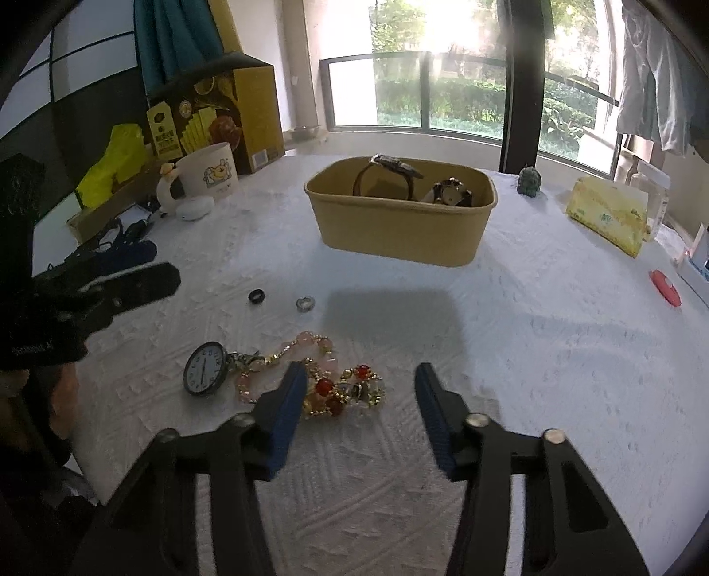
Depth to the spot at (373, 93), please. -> 161.0 cm
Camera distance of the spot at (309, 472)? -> 11.3 cm
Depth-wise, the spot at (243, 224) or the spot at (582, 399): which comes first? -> the spot at (582, 399)
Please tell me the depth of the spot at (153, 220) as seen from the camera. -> 35.5 cm
